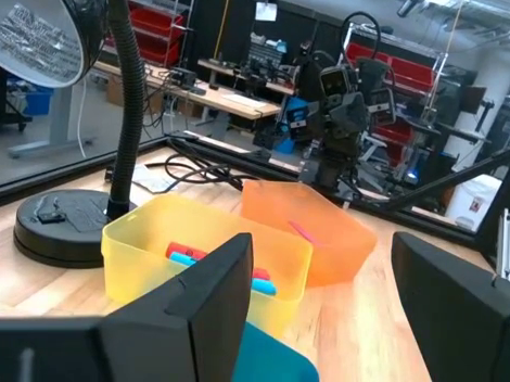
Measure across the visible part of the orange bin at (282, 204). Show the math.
Real span ≈ 20.4 cm
Edge pixels: (245, 185), (356, 271)
Span in pixels = √((356 − 245)² + (271 − 185)²) = 140 px
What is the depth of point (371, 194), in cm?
83.7
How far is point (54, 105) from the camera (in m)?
2.673
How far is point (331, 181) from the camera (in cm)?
75.5
